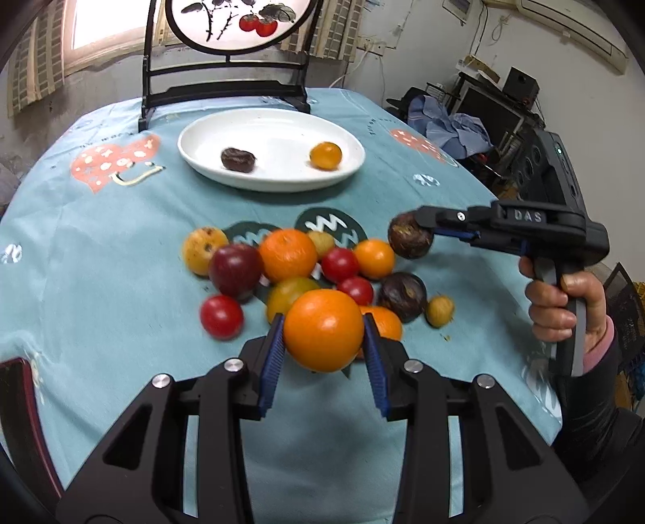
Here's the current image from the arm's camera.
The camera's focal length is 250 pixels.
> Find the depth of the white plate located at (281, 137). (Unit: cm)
Approximately 36.6 centimeters
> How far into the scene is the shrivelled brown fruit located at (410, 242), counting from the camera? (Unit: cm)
Approximately 19.6 centimeters
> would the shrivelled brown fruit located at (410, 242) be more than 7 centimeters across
No
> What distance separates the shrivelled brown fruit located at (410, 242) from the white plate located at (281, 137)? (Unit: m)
Approximately 0.285 meters
